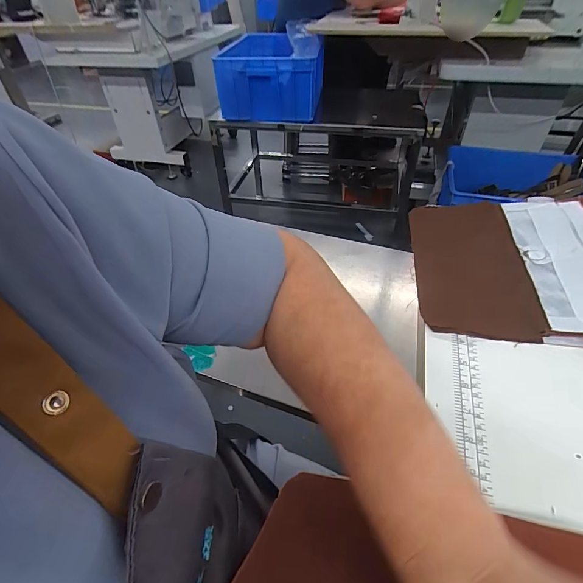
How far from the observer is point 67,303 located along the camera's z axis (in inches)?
6.39

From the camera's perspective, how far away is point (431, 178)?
1967 mm

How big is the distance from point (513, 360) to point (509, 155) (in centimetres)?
146.0

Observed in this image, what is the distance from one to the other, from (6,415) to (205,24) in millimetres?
2485

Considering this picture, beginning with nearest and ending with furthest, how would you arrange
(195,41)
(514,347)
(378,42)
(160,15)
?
1. (514,347)
2. (378,42)
3. (160,15)
4. (195,41)

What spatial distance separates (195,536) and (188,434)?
0.181ft

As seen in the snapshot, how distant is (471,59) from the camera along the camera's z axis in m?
1.146

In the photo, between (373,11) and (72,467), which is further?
(373,11)

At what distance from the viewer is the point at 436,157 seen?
2.235 m

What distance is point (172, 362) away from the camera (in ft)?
0.681

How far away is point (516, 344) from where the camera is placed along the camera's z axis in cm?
34.1

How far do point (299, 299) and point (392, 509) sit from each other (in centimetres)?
14.1

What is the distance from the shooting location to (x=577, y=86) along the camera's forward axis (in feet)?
3.895

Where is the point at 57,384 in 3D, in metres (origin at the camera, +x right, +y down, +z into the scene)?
(-0.109, 0.043, 0.160)

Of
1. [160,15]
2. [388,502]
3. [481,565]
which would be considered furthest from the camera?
[160,15]

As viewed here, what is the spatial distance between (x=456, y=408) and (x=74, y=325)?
0.291m

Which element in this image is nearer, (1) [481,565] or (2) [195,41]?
(1) [481,565]

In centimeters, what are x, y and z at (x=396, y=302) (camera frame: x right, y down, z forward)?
(23.3, 2.4, 76.5)

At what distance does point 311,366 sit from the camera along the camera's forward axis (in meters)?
0.237

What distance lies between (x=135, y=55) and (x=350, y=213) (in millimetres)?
1234

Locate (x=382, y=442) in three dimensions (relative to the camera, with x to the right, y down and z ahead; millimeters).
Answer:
(52, 86, 197)

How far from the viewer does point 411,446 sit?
0.192 metres
